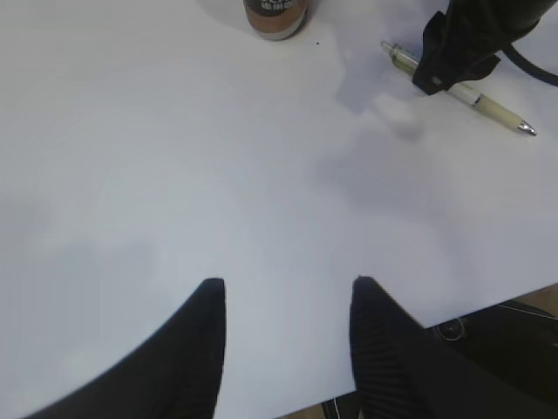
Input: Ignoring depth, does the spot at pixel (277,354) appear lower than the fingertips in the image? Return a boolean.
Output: true
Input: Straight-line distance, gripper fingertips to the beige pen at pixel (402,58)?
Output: roughly 0.309 metres
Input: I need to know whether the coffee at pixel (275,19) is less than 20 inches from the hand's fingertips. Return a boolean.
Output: true
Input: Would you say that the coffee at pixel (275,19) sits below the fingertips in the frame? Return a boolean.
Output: false
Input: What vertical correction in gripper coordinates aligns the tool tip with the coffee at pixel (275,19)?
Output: 0.081 metres up
